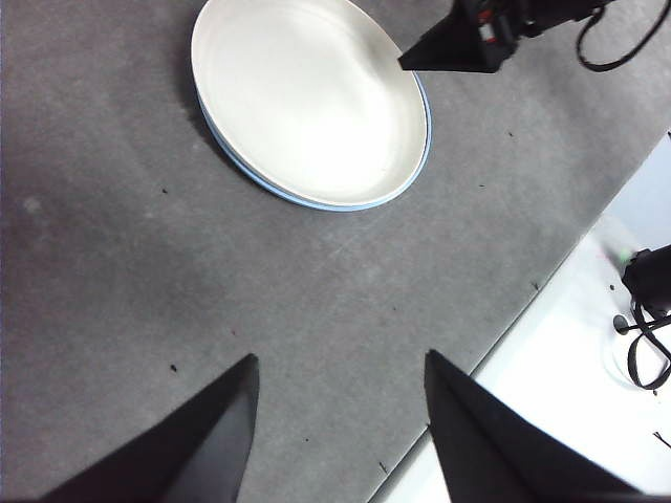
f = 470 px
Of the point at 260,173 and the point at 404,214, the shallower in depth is the point at 260,173.
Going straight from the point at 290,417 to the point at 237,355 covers 6 centimeters.
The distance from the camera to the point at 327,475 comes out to 32 centimeters.
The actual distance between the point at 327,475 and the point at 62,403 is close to 17 centimeters.
